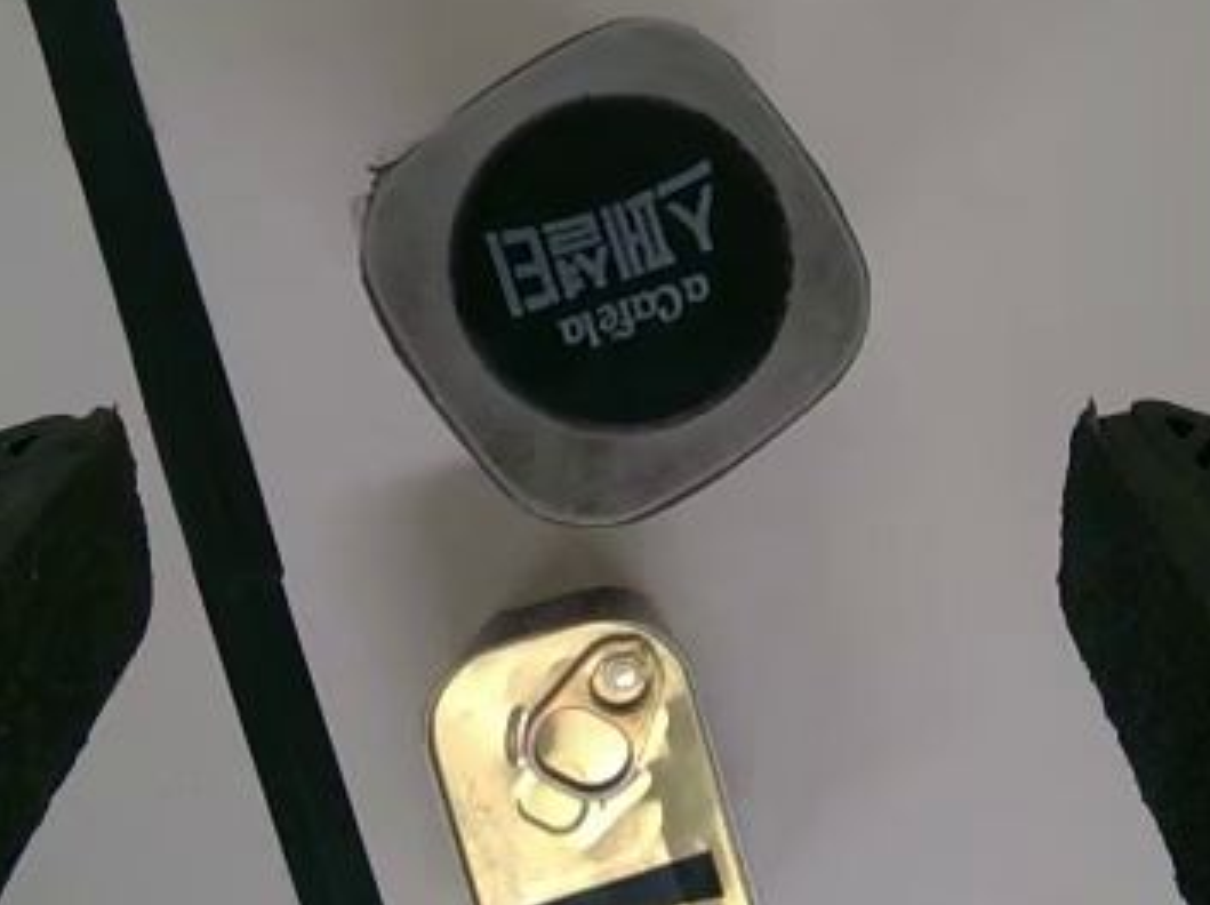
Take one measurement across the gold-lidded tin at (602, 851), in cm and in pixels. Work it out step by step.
True size ≈ 5.4 cm
Opposite edges: (470, 890), (727, 816)
Size in pixels = sqrt((727 - 470)^2 + (890 - 816)^2) = 267 px
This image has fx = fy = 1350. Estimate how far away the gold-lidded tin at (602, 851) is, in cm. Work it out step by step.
Depth = focal length * true size / size in pixels = 1350 * 5.4 / 267 = 27.3 cm
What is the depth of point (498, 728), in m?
0.271
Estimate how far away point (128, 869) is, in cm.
31.2
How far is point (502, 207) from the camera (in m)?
0.150
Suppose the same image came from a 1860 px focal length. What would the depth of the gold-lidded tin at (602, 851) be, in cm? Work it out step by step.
Depth = focal length * true size / size in pixels = 1860 * 5.4 / 267 = 37.6 cm
